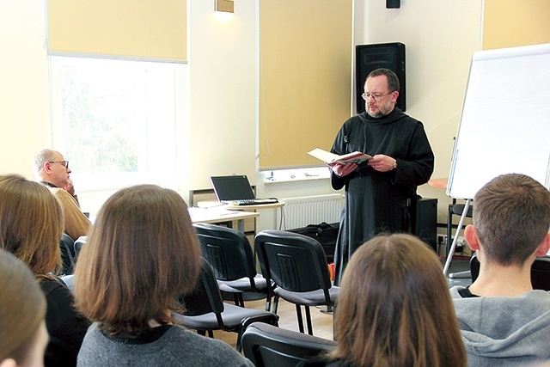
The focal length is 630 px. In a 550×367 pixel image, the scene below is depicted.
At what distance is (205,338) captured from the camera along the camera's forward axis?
1388 mm

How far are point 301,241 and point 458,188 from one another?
111 cm

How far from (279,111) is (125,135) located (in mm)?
1591

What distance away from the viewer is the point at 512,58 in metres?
3.62

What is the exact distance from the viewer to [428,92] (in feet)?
22.3

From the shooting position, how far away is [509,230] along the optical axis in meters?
1.69

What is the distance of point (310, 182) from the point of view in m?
6.66

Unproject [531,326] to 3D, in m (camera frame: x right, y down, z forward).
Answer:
(0.60, 0.33, 1.46)

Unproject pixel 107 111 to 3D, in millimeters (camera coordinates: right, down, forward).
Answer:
(-1436, -620, 5402)

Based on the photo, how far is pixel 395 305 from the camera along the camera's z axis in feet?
3.63

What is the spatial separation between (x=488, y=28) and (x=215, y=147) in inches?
121

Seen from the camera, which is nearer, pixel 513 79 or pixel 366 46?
pixel 513 79

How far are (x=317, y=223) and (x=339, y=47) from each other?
1923mm

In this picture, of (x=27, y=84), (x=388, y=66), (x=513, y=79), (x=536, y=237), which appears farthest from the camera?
(x=388, y=66)

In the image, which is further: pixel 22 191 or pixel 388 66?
pixel 388 66

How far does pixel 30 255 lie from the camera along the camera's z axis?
5.65ft

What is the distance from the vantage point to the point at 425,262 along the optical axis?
114cm

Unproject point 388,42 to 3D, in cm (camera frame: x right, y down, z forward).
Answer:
(126, -157, 701)

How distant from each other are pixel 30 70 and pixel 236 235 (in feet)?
7.48

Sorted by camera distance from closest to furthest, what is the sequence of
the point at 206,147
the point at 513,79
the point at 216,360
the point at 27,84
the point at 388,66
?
the point at 216,360 < the point at 513,79 < the point at 27,84 < the point at 206,147 < the point at 388,66

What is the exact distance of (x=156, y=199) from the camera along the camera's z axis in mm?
1389

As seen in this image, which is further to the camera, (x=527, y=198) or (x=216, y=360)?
(x=527, y=198)

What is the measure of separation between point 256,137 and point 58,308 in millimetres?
4479
